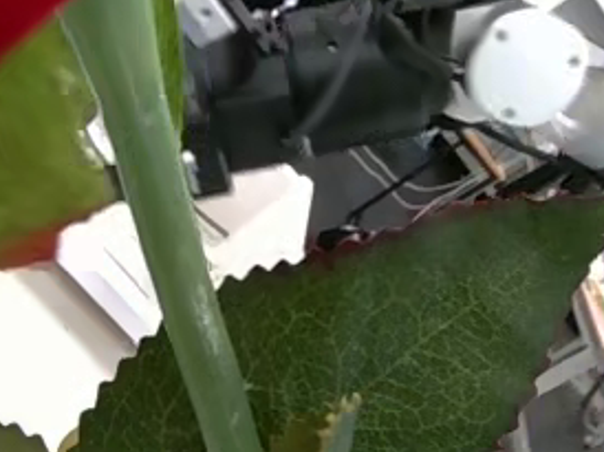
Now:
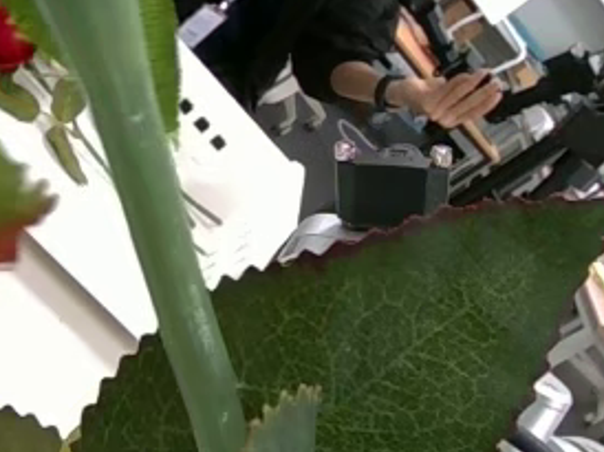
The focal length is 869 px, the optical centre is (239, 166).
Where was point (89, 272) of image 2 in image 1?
[96, 283]
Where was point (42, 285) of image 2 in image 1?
[49, 294]
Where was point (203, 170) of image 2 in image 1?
hidden
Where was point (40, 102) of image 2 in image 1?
hidden
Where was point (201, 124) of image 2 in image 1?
hidden
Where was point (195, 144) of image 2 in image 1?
hidden
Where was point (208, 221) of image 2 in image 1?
[215, 234]
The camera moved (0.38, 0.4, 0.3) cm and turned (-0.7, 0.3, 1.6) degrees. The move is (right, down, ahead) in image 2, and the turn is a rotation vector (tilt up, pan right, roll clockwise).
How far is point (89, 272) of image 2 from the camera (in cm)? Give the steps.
Same point in image 1: (96, 283)
Lens distortion: small
Without the rotation = (96, 283) rotated by (0.7, -0.3, -1.6) degrees = (95, 276)
Parallax in x = 95 - 89 = 6 px, too small to triangulate
Depth: about 66.2 cm
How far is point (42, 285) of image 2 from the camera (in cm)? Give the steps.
Same point in image 1: (49, 294)
Lens distortion: small
Without the rotation = (49, 294) rotated by (0.7, -0.3, -1.6) degrees = (48, 289)
Parallax in x = 48 - 42 = 6 px, too small to triangulate
Depth: about 65.2 cm
